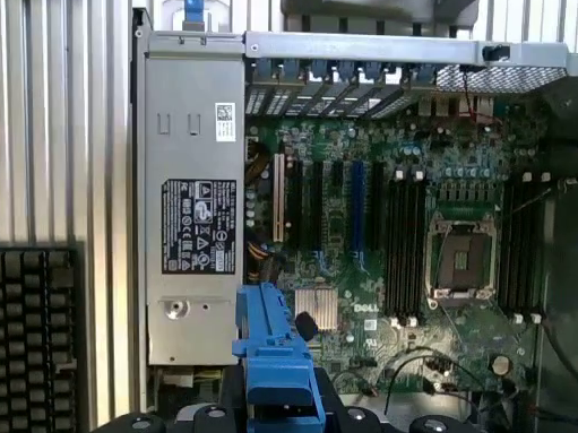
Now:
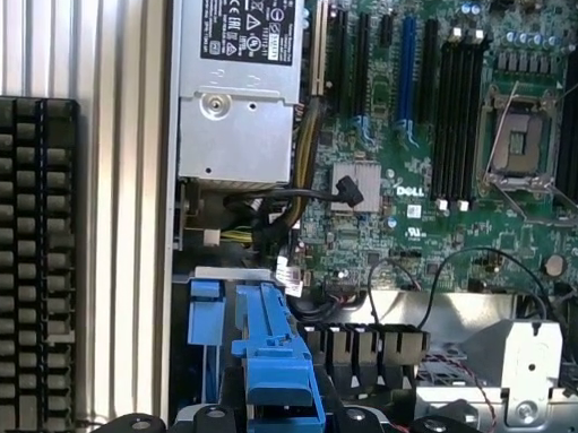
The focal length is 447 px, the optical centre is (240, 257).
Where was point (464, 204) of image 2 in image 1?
[413, 320]
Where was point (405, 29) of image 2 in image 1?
[354, 172]
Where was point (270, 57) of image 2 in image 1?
[218, 269]
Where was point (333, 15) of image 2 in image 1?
[289, 165]
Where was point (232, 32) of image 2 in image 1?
[186, 252]
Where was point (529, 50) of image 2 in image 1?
[468, 179]
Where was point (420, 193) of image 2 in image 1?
[375, 309]
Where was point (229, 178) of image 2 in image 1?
[189, 363]
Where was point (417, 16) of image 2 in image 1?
[366, 157]
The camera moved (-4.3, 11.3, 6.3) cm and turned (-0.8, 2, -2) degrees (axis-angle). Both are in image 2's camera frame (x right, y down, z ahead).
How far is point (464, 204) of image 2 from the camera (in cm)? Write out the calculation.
Match in image 1: (413, 320)
Lens distortion: small
Without the rotation = (413, 320) rotated by (0.8, -2, 2) degrees = (393, 319)
Disparity in y = 319 − 204 = 115 px
Pixels from centre = 319 − 257 = 62 px
Depth = (focal length × move down − pixels from centre × move ahead) / disparity = (447 × 11.3 − 62 × 6.3) / 115 = (5051.1 − 390.6) / 115 = 4660.5 / 115 = 40.5 cm
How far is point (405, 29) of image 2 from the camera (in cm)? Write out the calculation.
Match in image 1: (354, 172)
Lens distortion: small
Without the rotation = (354, 172) rotated by (0.8, -2, 2) degrees = (341, 170)
Disparity in y = 170 − 29 = 141 px
Pixels from centre = 170 − 257 = -87 px
Depth = (focal length × move down − pixels from centre × move ahead) / disparity = (447 × 11.3 − (-87) × 6.3) / 141 = (5051.1 − (-548.1)) / 141 = 5599.2 / 141 = 39.7 cm
